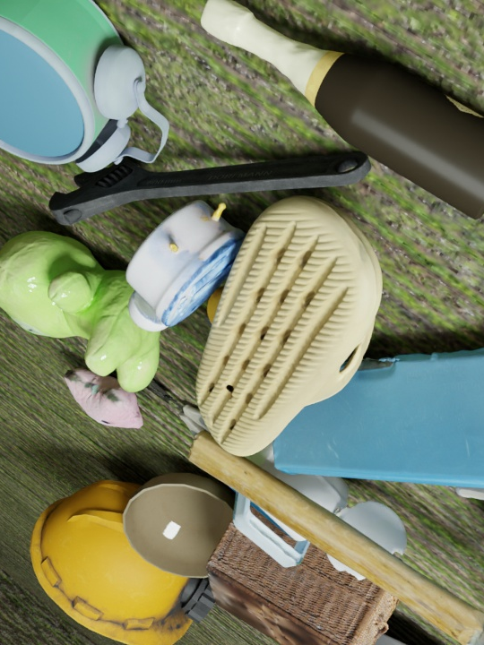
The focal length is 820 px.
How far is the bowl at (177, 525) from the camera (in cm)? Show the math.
Edges: (122, 520), (232, 520)
Physical size ≈ 13.4 cm
Size in the image = 232 − 122 = 110 px
Depth = focal length × physical size / size in the image = 820 × 13.4 / 110 = 99.9 cm
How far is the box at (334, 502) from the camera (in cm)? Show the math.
Edges: (247, 457), (406, 535)
Physical size ≈ 16.1 cm
Size in the image = √((406 − 247)² + (535 − 457)²) = 177 px
Depth = focal length × physical size / size in the image = 820 × 16.1 / 177 = 74.6 cm
